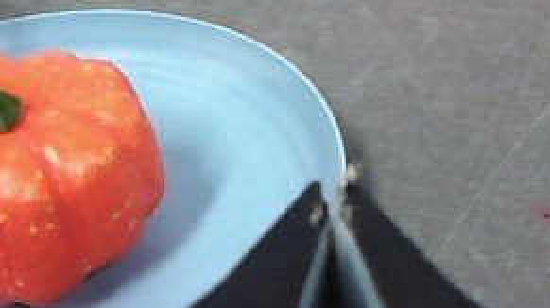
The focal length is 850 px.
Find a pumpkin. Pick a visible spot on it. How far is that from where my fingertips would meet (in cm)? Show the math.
Where the fingertips would meet: pixel (331, 203), depth ≈ 13.4 cm
Pumpkin: pixel (25, 174), depth ≈ 23.5 cm
Forward = object depth - fingertip depth = 23.5 - 13.4 = 10.1 cm
Right of the fingertips ≈ -8.4 cm
Down from the fingertips ≈ 1.1 cm
Straight-line distance = √(forward² + right² + down²) = √(10.1² + (-8.4)² + 1.1²) = 13.2 cm
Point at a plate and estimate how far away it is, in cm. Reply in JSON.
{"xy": [222, 97], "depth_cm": 33.8}
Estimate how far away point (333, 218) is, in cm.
11.3
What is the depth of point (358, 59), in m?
0.371
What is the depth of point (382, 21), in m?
0.396
